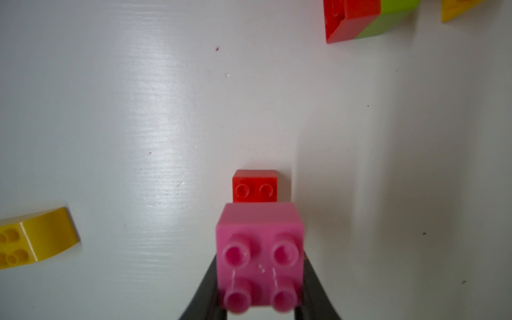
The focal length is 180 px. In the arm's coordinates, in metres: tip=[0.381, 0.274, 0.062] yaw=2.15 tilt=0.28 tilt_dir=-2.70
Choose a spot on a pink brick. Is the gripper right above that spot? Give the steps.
Pink brick: at (260, 235)
Going straight down, the gripper lands at: (258, 260)
Error right in the picture ~ -0.001 m
Error up in the picture ~ 0.029 m
Picture right, in the arm's axes = (cos(yaw), sin(yaw)) = (cos(2.15), sin(2.15)) = (-0.547, 0.837)
Picture up, in the arm's axes = (-sin(yaw), cos(yaw)) = (-0.837, -0.547)
Move = error right * picture right + error up * picture up = -0.001 * (-0.547, 0.837) + 0.029 * (-0.837, -0.547) = (-0.024, -0.017) m
Target = tip + move = (0.381, 0.274) + (-0.024, -0.017) = (0.357, 0.257) m
Length of the move = sqrt((-0.024)**2 + (-0.017)**2) = 0.029 m
Lined up (within 0.02 m)? 0.029 >= 0.02, so no
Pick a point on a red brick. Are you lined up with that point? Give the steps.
Red brick: at (255, 186)
Going straight down, the gripper lands at: (258, 260)
Error right in the picture ~ -0.001 m
Error up in the picture ~ 0.028 m
Picture right, in the arm's axes = (cos(yaw), sin(yaw)) = (cos(2.15), sin(2.15)) = (-0.547, 0.837)
Picture up, in the arm's axes = (-sin(yaw), cos(yaw)) = (-0.837, -0.547)
Move = error right * picture right + error up * picture up = -0.001 * (-0.547, 0.837) + 0.028 * (-0.837, -0.547) = (-0.023, -0.016) m
Target = tip + move = (0.381, 0.274) + (-0.023, -0.016) = (0.358, 0.258) m
Length of the move = sqrt((-0.023)**2 + (-0.016)**2) = 0.028 m
Lined up (within 0.02 m)? 0.028 >= 0.02, so no
